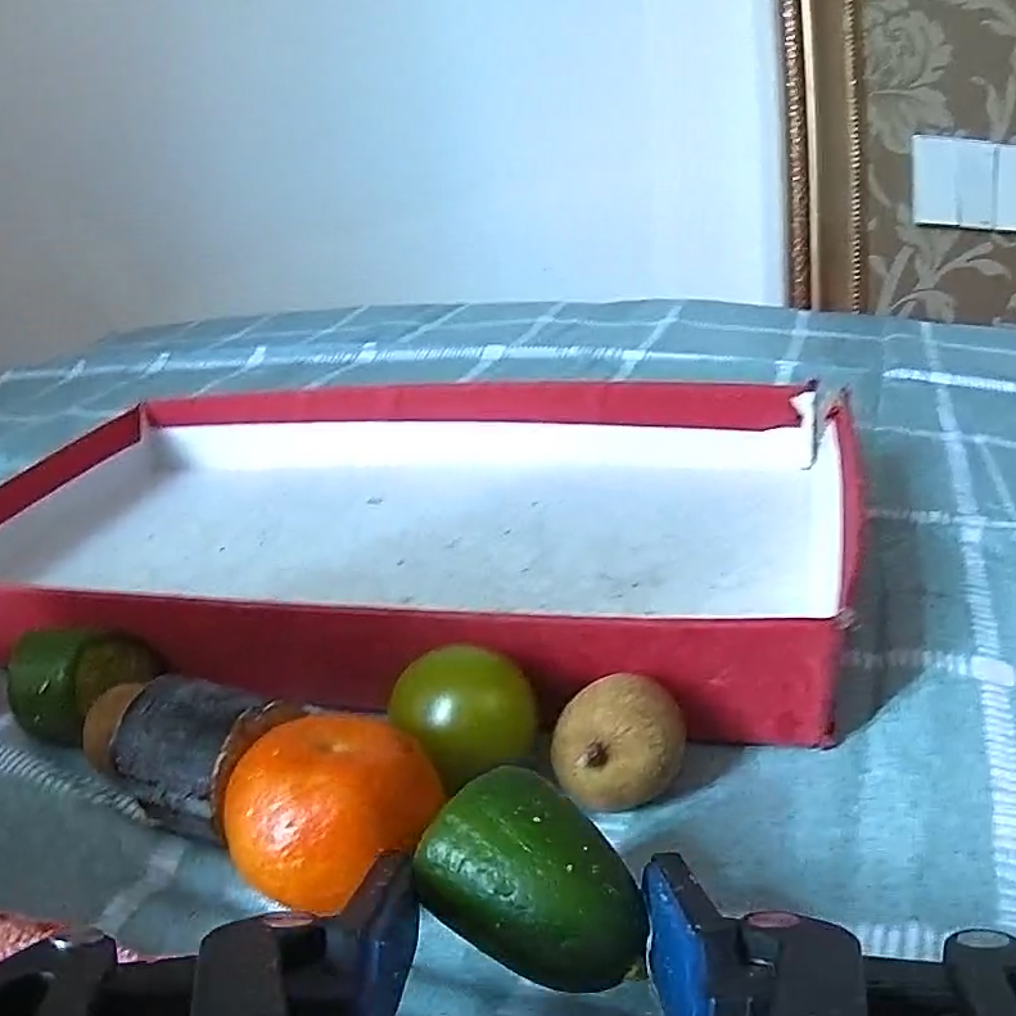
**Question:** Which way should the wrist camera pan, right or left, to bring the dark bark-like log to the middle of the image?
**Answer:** left

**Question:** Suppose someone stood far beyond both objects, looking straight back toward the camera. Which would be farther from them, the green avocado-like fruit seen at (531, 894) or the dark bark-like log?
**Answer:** the green avocado-like fruit

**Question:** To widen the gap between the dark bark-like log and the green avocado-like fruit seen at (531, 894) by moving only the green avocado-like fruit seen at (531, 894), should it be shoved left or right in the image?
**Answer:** right

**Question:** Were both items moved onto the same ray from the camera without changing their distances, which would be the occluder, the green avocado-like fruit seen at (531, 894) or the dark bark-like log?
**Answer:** the green avocado-like fruit

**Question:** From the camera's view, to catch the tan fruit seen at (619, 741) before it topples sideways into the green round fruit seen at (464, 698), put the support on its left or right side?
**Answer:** left

